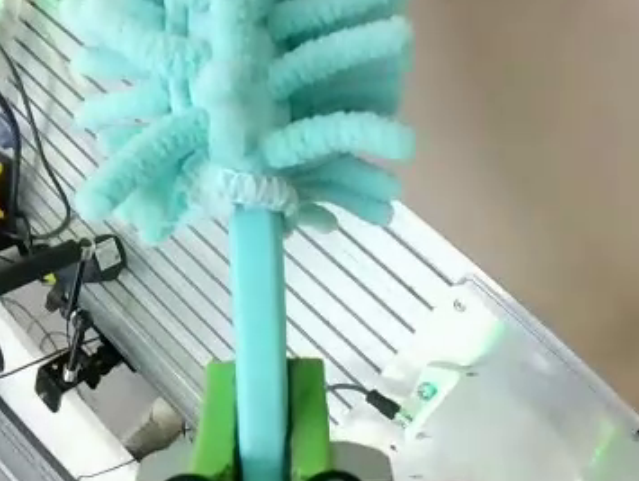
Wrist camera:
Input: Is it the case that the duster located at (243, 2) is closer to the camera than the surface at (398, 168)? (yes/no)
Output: Yes.
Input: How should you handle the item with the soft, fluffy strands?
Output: Keep a firm grip on its flat handle and let the soft strands brush lightly over surfaces without crushing them.
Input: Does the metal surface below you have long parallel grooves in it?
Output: Yes, it has parallel grooves.
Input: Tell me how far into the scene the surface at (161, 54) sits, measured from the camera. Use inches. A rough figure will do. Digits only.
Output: 4
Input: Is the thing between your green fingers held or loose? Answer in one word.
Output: Held
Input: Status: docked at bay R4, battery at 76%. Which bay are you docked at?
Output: I am docked at bay R4.
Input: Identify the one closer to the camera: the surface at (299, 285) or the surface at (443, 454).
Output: surface at (443, 454)
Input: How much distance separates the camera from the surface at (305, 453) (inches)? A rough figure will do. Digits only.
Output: 5
